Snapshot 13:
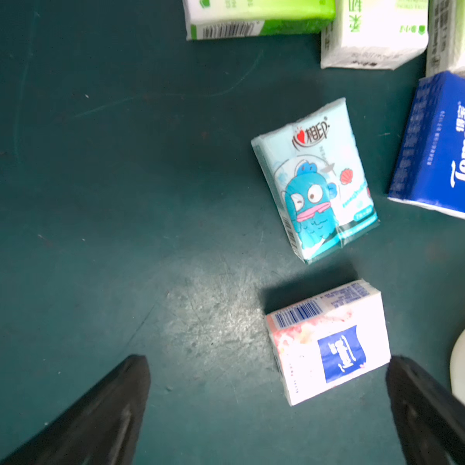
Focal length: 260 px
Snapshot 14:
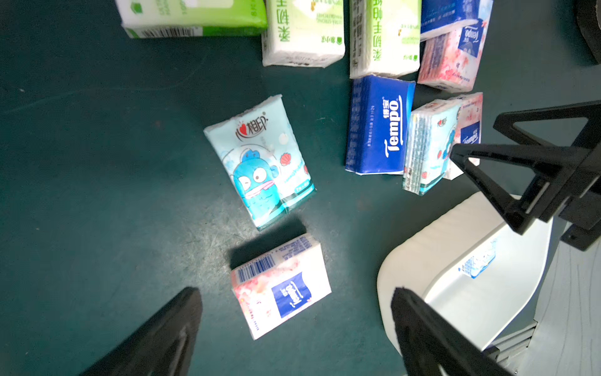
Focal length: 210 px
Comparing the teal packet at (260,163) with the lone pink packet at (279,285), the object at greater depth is the lone pink packet.
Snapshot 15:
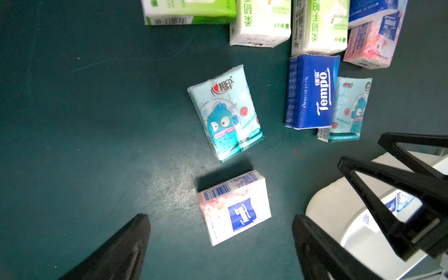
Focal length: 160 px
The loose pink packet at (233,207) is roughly 71 millimeters across.
